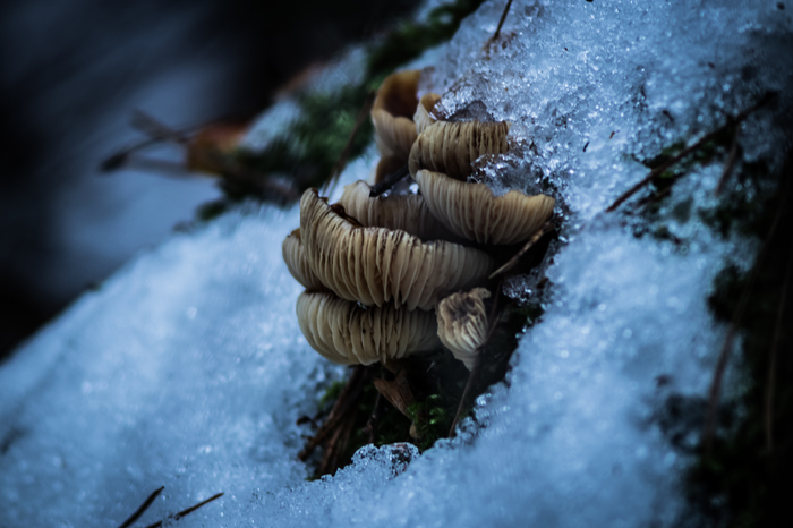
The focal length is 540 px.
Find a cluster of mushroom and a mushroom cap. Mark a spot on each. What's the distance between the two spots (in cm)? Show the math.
Cluster of mushroom: at (408, 240), depth ≈ 8.0 cm
Mushroom cap: at (382, 260), depth ≈ 8.0 cm
Difference in the image plane ≈ 0.5 cm
Depth difference = 8.0 - 8.0 = 0.0 cm
Distance = √(difference in the image plane² + depth difference²) = √(0.5² + 0.0²) = 0.5 cm
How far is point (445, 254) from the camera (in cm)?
8.1
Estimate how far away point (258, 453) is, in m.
0.11
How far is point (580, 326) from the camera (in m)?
0.07
